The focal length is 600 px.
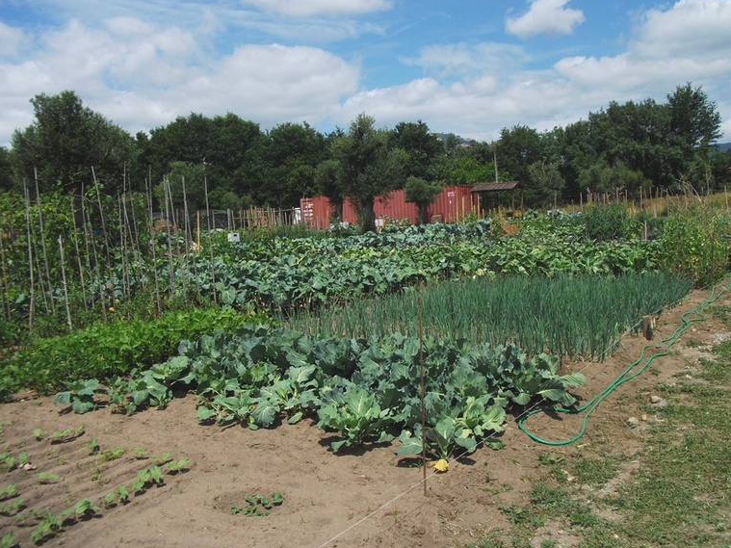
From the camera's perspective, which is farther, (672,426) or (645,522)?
(672,426)

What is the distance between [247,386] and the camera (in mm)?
4551

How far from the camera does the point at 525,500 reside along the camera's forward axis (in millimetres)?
3129

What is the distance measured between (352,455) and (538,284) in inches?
164

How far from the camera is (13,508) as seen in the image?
3038mm

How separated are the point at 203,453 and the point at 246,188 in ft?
163

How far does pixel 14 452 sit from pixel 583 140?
51.3 m

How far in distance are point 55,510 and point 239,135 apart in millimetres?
53370

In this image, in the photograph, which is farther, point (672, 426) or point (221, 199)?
point (221, 199)

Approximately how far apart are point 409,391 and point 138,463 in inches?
67.5

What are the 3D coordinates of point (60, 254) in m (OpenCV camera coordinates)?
(-3.59, -0.23, 7.06)

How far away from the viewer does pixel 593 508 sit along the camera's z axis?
9.93ft

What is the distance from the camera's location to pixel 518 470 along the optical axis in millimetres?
3442

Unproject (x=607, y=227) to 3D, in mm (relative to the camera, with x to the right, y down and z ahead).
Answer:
(5887, -1125, 14581)

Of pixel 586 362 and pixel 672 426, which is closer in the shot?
pixel 672 426

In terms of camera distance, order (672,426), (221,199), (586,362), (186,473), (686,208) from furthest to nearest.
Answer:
(221,199) → (686,208) → (586,362) → (672,426) → (186,473)

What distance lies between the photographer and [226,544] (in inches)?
105

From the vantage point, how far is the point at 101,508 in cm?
304

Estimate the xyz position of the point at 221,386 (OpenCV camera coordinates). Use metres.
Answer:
(-1.08, 0.84, 4.48)

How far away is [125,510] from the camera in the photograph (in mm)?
3014

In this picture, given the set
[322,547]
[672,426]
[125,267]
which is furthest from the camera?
[125,267]

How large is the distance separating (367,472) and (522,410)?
4.57ft

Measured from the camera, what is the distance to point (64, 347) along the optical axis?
4837 millimetres
